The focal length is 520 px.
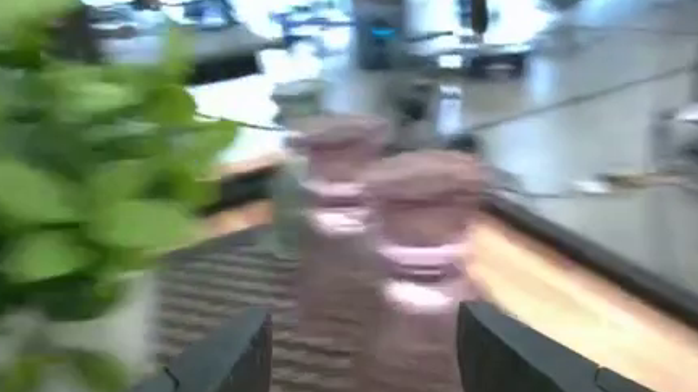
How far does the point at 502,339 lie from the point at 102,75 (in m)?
0.132

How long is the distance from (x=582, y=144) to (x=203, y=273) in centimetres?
295.3

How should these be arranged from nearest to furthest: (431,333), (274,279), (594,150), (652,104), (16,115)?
(16,115)
(431,333)
(274,279)
(594,150)
(652,104)

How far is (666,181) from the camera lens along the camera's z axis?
244.1cm

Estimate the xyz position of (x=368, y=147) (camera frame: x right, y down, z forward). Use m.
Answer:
(0.007, -0.019, 0.217)

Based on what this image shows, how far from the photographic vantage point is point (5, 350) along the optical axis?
0.483 feet

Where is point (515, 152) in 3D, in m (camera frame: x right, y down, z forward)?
(0.902, -0.231, 2.946)

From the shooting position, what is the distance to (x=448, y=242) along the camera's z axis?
0.534ft

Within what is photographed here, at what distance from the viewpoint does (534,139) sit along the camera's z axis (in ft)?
10.066

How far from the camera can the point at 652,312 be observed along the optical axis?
423 millimetres

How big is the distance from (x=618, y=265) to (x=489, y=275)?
107 millimetres

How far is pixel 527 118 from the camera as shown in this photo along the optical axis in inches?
132.42

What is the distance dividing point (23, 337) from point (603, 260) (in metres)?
0.459

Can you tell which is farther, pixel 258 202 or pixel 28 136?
pixel 258 202

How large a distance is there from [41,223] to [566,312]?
0.403 metres

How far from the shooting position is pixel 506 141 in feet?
10.169

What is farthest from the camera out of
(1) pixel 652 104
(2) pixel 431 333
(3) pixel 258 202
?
(1) pixel 652 104

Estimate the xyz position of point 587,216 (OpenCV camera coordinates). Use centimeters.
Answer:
(99.6, 9.2, 225.1)

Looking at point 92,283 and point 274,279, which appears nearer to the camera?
point 92,283

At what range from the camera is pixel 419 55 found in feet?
14.747

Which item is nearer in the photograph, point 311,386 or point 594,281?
point 311,386

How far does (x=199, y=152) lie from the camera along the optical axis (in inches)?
6.81

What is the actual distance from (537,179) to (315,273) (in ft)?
8.385
